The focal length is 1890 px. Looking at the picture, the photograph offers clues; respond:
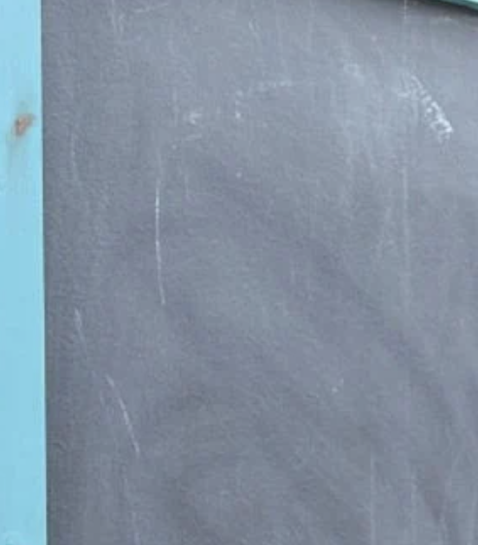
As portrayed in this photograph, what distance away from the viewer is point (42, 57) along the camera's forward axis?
2139mm

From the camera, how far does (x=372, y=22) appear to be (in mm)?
2581

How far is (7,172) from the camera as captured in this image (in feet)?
6.73

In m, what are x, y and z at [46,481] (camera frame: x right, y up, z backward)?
(-0.21, -0.23, -2.10)

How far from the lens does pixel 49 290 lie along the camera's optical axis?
7.04 ft

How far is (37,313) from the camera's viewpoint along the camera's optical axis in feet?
6.82

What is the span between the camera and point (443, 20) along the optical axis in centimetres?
269

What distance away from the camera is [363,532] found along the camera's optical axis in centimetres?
251

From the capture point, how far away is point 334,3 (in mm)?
2522

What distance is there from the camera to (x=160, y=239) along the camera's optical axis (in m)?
2.28
